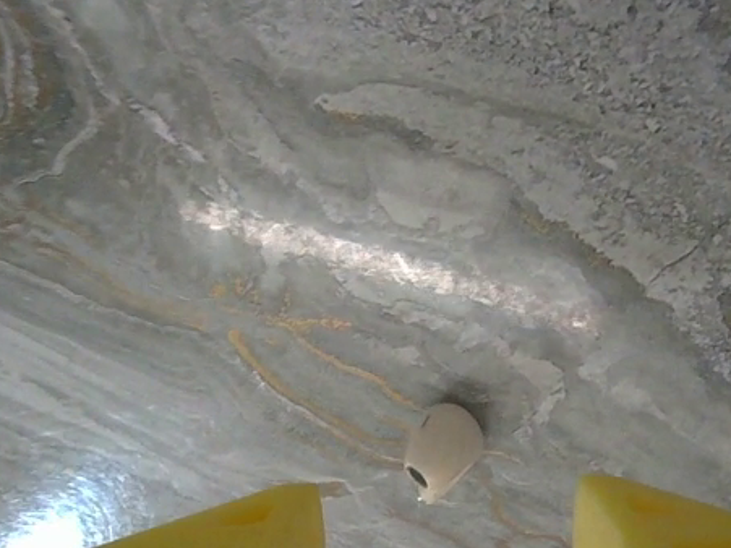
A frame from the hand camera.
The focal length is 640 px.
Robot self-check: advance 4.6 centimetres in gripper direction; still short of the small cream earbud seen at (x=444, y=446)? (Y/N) N
